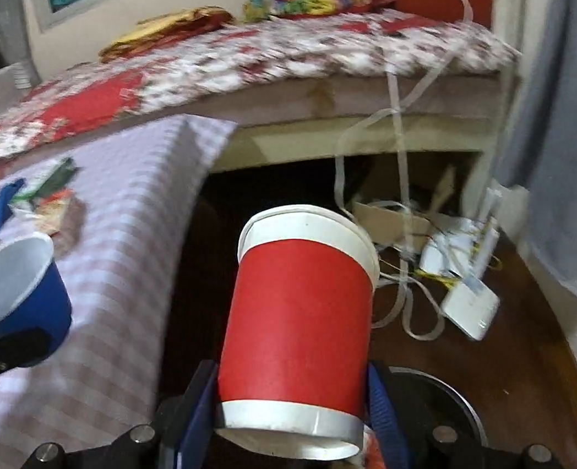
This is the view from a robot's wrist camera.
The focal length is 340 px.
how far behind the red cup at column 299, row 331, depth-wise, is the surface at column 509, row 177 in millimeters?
The gap is 411 mm.
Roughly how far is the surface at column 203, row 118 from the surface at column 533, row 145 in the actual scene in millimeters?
Approximately 603 mm.
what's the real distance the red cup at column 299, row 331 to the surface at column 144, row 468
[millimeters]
My estimate is 59 mm.
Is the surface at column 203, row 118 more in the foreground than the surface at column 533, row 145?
no
